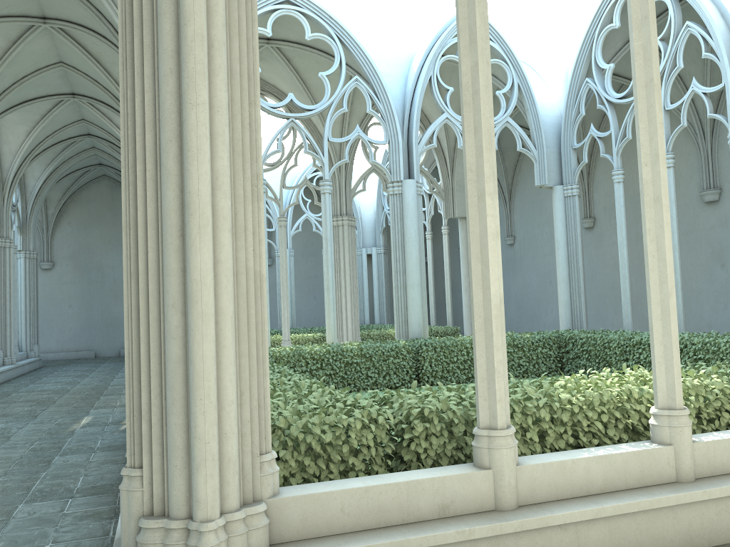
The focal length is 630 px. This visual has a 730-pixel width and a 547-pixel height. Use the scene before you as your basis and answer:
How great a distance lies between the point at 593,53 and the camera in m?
12.9

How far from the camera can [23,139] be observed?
1826 cm

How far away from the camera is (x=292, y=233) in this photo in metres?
25.4

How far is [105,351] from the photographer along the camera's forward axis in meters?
26.8

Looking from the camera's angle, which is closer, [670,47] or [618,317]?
[670,47]

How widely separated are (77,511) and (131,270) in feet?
9.80

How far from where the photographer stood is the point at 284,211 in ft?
54.9

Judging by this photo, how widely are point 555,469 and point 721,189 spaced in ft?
45.6

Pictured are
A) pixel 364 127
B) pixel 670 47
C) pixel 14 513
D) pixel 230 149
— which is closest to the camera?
pixel 230 149

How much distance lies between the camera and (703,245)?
613 inches

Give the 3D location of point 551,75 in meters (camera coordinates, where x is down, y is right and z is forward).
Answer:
(-4.76, 4.48, 15.20)

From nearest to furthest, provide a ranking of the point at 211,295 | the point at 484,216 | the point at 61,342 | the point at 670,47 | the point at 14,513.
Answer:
the point at 211,295
the point at 484,216
the point at 14,513
the point at 670,47
the point at 61,342

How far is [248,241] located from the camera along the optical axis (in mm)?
3240

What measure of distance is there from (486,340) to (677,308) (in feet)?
28.8

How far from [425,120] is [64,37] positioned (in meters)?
9.38

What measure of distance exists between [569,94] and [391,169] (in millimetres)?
4409

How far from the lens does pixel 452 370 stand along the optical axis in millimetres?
11731

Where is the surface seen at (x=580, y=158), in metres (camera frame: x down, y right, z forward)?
(-3.56, 6.66, 19.53)

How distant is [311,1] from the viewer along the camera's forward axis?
40.2 feet

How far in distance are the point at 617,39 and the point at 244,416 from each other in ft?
43.1

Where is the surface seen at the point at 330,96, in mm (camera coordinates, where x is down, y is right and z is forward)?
(-4539, -886, 16197)

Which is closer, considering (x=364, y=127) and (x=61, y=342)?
(x=364, y=127)

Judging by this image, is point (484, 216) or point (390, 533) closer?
point (390, 533)
